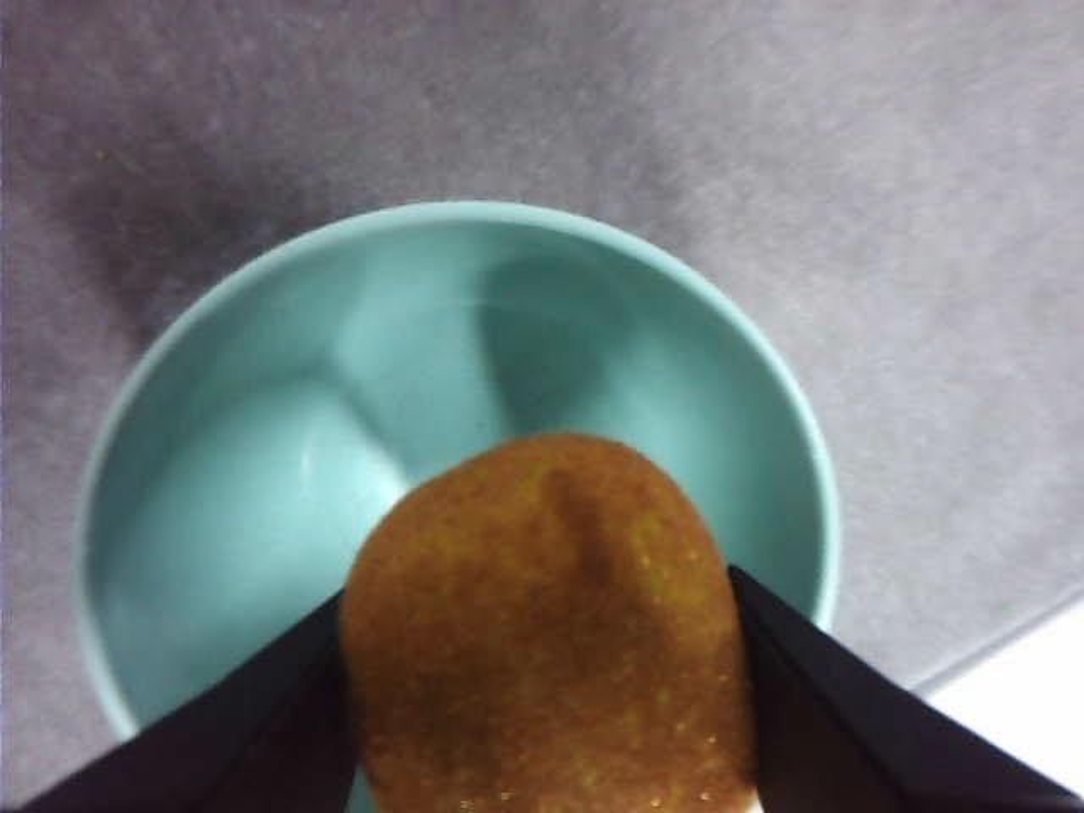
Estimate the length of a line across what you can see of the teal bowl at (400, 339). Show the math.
True size ≈ 13.0 cm
Edge pixels: (81, 499), (797, 386)
Size in the image = √((797 - 81)² + (499 - 386)²) = 725 px
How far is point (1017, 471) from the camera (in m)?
0.198
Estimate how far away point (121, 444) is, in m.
0.125
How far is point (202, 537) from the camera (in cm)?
14.7
